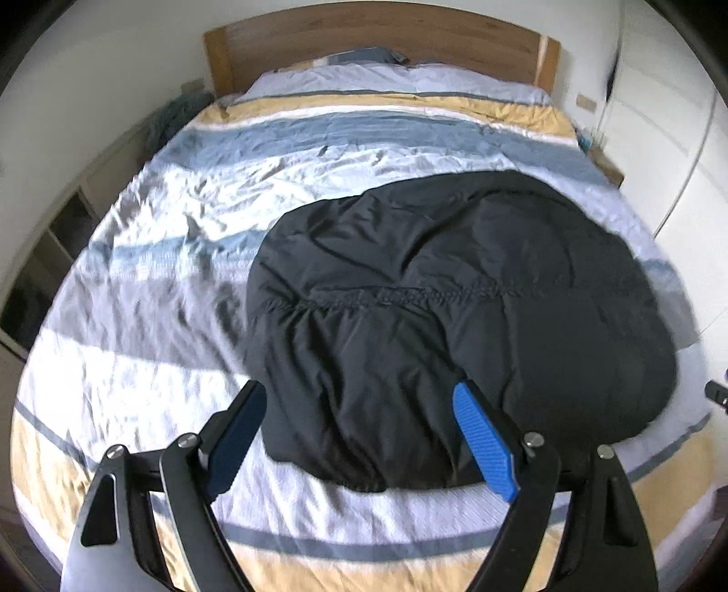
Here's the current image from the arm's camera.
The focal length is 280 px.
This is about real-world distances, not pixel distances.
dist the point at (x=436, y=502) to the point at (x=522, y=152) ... 35.6 in
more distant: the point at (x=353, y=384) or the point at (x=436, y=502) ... The point at (x=436, y=502)
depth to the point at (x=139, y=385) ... 11.3 in
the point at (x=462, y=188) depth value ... 11.1 in
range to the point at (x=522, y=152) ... 26.0 in
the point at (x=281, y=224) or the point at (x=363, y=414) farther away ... The point at (x=281, y=224)
